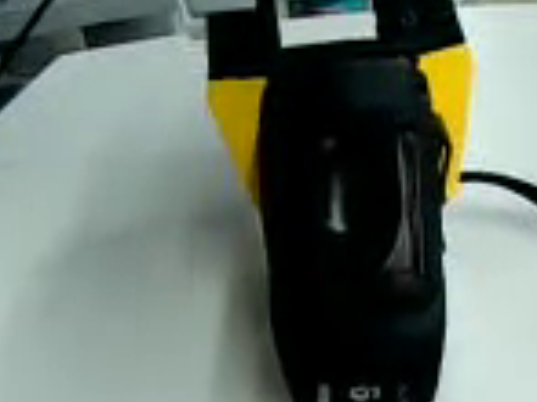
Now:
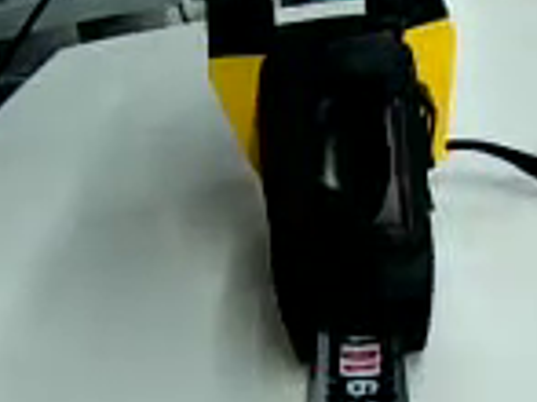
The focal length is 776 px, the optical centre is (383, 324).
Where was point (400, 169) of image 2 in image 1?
[411, 210]
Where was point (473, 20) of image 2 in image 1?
[486, 41]
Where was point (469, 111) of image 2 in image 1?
[483, 141]
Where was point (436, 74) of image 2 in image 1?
[451, 106]
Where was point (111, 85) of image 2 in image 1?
[109, 99]
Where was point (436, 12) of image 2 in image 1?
[453, 38]
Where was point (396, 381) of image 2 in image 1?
out of view
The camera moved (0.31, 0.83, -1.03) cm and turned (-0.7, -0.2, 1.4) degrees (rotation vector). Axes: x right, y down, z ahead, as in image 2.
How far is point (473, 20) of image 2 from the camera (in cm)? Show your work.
Match in image 1: (486, 41)
Lens distortion: too large to triangulate
Estimated depth: about 50.8 cm
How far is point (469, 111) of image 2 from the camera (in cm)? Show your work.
Match in image 1: (483, 141)
Lens distortion: too large to triangulate
Estimated depth: about 37.2 cm
